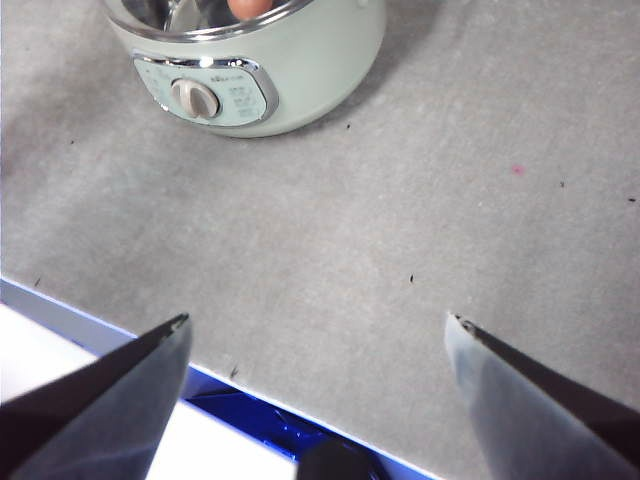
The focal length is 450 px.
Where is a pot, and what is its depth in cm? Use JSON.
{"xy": [291, 71], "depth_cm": 35.6}
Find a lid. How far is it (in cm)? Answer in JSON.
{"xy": [186, 15], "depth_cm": 43.6}
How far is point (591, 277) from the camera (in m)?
0.341
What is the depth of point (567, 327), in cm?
33.1
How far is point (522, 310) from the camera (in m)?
0.341
